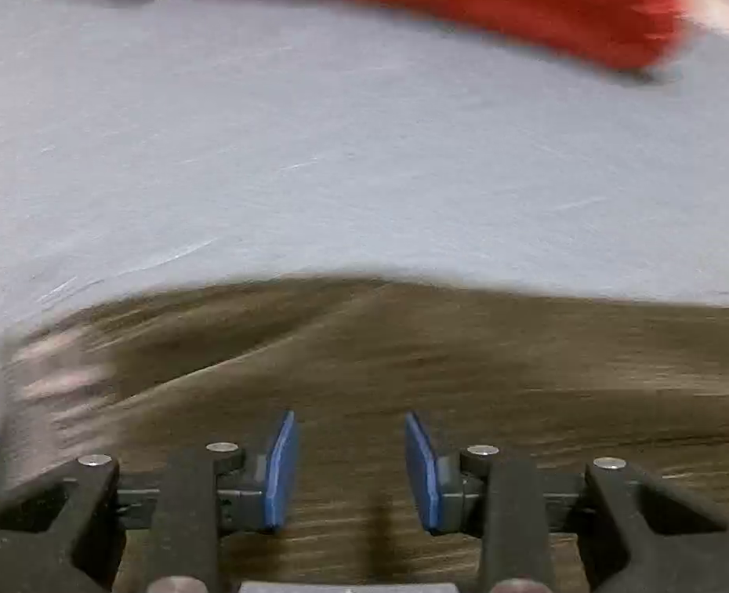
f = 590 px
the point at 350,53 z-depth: 48.5 cm.
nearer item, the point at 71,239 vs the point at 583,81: The point at 71,239.
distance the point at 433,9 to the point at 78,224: 46.9 cm.
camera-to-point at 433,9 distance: 58.1 cm.
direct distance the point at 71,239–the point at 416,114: 26.7 cm.
